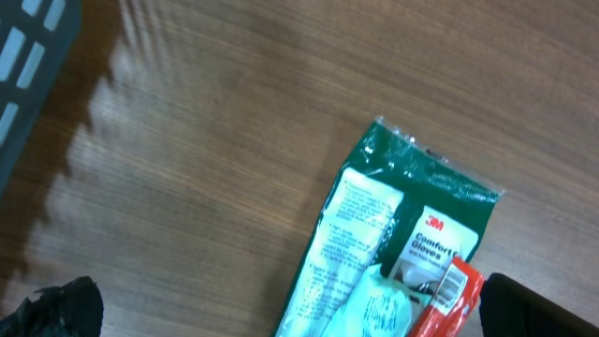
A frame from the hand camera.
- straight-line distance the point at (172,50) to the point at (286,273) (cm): 19.0
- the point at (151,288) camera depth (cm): 25.6
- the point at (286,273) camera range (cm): 27.3
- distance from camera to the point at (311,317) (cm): 25.6
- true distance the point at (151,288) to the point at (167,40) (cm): 18.5
